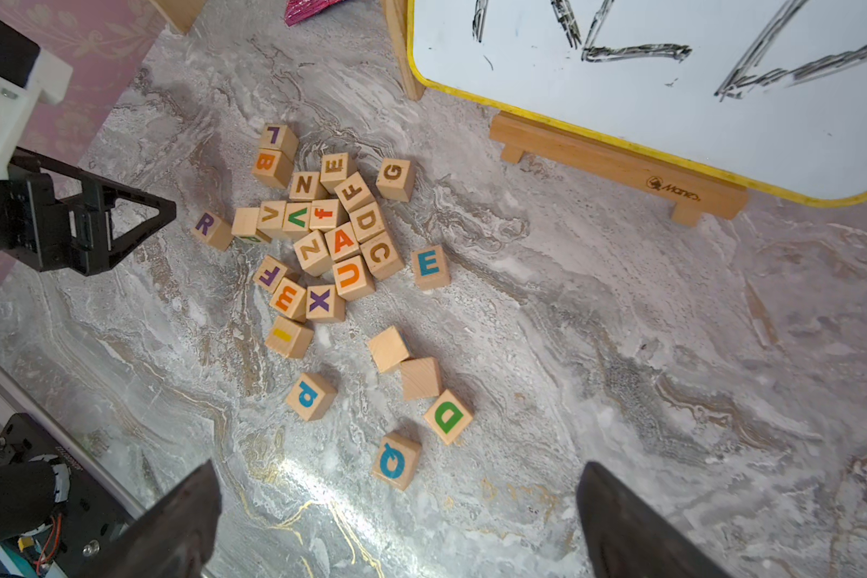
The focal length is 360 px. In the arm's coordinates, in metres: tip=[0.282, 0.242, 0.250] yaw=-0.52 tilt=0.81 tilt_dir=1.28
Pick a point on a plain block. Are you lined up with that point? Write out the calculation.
Plain block: at (421, 378)
Going straight down, the gripper lands at: (453, 433)
Gap right in the picture: about -0.025 m
Gap up in the picture: about 0.040 m
Picture right, in the arm's axes = (cos(yaw), sin(yaw)) = (cos(-0.52), sin(-0.52)) = (0.868, -0.497)
Picture up, in the arm's axes = (-sin(yaw), cos(yaw)) = (0.497, 0.868)
Move = gap right * picture right + gap up * picture up = -0.025 * (0.868, -0.497) + 0.040 * (0.497, 0.868) = (-0.002, 0.047) m
Target = tip + move = (0.282, 0.242) + (-0.002, 0.047) = (0.280, 0.289) m
Distance to move = sqrt((-0.002)^2 + 0.047^2) = 0.047 m
Lined up (within 0.02 m)? 0.047 >= 0.02, so no
